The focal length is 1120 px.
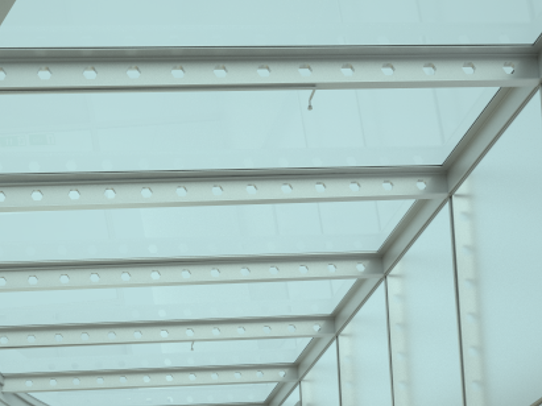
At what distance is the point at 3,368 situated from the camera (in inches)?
546

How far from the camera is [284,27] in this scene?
837 cm

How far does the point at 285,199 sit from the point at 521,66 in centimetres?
215

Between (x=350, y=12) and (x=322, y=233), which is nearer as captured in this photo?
(x=350, y=12)

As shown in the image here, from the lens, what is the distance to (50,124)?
9.00 metres

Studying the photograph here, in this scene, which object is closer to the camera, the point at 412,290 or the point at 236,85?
the point at 236,85

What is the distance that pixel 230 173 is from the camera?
10.1 metres

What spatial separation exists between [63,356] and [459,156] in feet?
18.5

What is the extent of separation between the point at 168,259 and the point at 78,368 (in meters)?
3.37

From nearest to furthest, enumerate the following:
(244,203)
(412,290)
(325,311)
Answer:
(244,203)
(412,290)
(325,311)

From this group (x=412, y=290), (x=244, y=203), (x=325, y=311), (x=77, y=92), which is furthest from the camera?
(x=325, y=311)

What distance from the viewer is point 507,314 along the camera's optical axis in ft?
29.8

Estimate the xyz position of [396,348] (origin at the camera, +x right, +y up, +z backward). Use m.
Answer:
(1.25, -1.38, -11.47)

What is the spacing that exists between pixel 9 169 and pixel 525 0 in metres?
3.97

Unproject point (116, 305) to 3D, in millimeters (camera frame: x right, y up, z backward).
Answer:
(-1643, -1019, -12420)

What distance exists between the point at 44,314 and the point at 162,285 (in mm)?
1698

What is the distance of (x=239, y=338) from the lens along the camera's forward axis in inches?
520

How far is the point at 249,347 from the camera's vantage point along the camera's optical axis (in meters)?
14.2

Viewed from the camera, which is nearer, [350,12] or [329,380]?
[350,12]

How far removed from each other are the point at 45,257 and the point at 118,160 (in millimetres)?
1912

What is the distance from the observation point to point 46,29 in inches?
314

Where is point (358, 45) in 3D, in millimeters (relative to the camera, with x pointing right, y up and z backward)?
(580, 999, -8705)

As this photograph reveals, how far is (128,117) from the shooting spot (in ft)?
29.8
